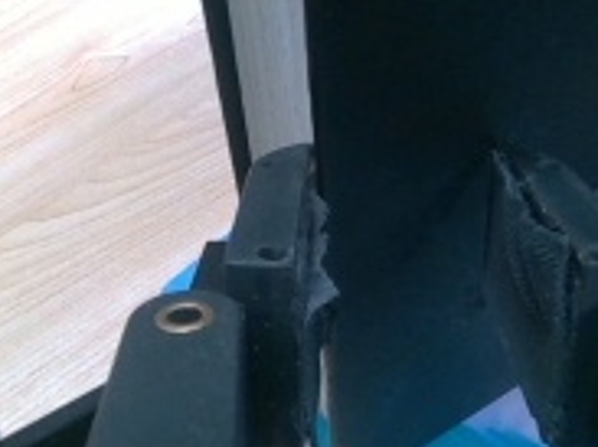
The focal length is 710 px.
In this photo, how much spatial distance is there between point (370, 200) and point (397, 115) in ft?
0.05

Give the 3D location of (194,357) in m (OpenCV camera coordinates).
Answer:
(-0.009, 0.012, 0.064)

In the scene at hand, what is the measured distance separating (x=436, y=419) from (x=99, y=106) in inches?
8.65

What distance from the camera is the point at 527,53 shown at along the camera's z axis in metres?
0.10

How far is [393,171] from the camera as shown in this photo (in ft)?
0.33

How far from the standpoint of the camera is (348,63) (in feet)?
0.27

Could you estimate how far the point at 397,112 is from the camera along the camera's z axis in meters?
0.09

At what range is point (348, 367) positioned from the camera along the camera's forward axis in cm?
15.6

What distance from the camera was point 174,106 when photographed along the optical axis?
0.34 metres

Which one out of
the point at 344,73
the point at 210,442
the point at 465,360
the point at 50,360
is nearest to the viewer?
the point at 210,442

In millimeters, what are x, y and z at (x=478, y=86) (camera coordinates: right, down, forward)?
(25, -19, 96)

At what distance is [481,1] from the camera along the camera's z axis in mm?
86

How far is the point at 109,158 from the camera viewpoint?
32.9 cm

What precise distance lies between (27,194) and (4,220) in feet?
0.05

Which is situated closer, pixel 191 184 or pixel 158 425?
pixel 158 425

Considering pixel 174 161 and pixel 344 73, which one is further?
pixel 174 161

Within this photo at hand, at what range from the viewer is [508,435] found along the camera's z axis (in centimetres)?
23.3

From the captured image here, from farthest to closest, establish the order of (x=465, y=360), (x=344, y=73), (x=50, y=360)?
(x=50, y=360), (x=465, y=360), (x=344, y=73)

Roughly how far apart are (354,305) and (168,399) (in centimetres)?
7.3

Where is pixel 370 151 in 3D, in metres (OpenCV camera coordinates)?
(0.010, -0.010, 0.095)

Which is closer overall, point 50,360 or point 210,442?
point 210,442

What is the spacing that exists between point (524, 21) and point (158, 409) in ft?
0.22

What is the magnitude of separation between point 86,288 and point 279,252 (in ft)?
0.79
